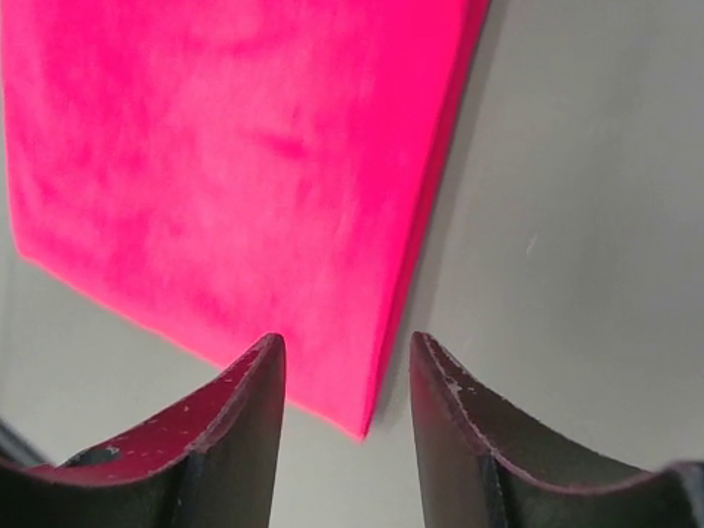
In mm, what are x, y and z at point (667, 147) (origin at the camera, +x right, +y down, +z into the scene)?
(98, -36, 177)

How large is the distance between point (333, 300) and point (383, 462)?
0.250 feet

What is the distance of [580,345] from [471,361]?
4.1 cm

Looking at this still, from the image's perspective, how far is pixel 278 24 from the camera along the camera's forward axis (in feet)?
0.72

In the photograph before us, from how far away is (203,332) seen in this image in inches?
10.57

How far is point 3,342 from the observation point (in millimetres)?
383

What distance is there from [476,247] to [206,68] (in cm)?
13.4

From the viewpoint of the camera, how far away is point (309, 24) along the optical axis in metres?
0.21

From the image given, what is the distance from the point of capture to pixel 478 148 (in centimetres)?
20.7

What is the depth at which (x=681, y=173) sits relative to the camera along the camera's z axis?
17.7cm

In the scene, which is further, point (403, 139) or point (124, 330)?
point (124, 330)

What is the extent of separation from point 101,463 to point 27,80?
276 mm

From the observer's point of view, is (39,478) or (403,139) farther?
(403,139)

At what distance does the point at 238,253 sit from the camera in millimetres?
251

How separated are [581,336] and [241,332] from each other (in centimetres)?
14.1

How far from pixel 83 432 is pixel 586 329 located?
30.3 cm

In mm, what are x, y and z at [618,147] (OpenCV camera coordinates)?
(86, -38, 184)

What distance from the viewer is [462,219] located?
214 millimetres

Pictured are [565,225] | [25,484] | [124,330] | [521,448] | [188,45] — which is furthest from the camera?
[124,330]

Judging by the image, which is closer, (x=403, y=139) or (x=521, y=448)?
(x=521, y=448)

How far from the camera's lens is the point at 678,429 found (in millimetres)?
190

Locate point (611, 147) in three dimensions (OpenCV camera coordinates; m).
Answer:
(0.084, -0.038, 0.185)

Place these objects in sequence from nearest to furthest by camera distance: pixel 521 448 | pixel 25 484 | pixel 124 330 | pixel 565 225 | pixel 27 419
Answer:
pixel 25 484 < pixel 521 448 < pixel 565 225 < pixel 124 330 < pixel 27 419
